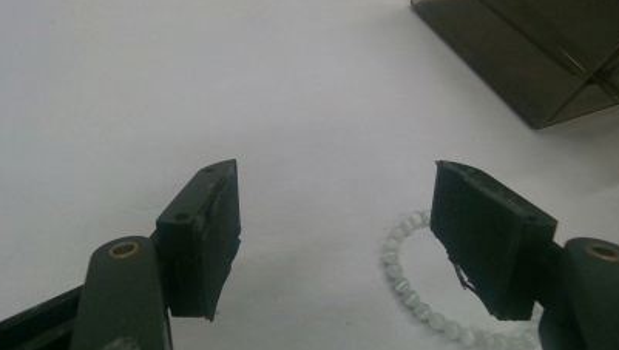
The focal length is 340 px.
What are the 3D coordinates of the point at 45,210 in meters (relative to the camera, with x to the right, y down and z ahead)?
(-0.106, 0.014, 0.130)

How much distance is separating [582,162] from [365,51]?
0.452 feet

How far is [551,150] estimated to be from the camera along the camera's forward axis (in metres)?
0.184

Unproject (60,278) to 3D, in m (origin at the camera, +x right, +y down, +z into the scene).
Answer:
(-0.089, 0.037, 0.116)

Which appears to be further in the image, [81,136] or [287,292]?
[81,136]

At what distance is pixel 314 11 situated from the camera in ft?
0.793

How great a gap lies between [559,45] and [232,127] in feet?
0.543

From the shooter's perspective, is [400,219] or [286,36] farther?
[286,36]

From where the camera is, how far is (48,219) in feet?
0.421

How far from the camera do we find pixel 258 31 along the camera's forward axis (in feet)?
0.720

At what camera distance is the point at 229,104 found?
0.580 feet

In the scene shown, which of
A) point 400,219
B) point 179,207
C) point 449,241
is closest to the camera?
point 179,207

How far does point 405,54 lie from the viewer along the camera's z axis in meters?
0.222

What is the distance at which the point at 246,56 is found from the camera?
0.202 m

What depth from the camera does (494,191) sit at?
7.8 cm

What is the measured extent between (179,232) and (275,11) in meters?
0.212

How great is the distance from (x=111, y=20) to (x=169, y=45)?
1.82 inches

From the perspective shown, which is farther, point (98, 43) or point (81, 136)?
point (98, 43)

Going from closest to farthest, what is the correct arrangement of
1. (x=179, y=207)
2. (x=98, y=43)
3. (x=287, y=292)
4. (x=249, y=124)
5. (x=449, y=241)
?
(x=179, y=207) → (x=449, y=241) → (x=287, y=292) → (x=249, y=124) → (x=98, y=43)

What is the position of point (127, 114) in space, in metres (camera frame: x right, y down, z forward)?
(-0.091, -0.030, 0.165)

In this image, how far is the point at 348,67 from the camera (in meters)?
0.207

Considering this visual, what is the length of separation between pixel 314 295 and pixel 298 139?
7.6cm

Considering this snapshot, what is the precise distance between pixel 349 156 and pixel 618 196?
0.137m
